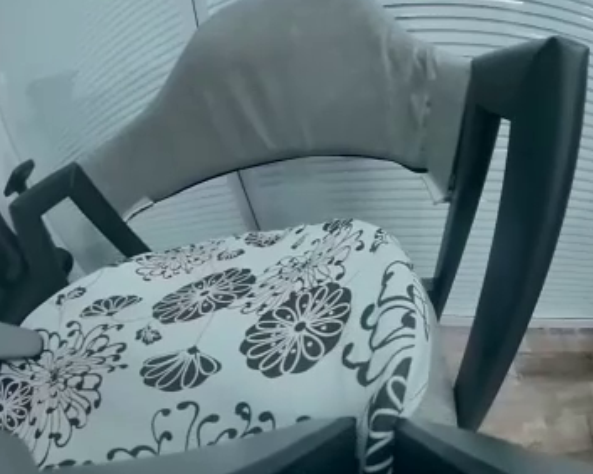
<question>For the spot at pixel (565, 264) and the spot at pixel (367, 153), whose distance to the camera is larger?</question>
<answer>spot at pixel (565, 264)</answer>
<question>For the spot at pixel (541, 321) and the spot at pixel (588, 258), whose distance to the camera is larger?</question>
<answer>spot at pixel (541, 321)</answer>
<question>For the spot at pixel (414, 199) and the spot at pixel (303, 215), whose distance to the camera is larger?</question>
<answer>spot at pixel (303, 215)</answer>
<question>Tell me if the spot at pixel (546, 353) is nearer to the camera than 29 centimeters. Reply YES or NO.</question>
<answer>NO</answer>
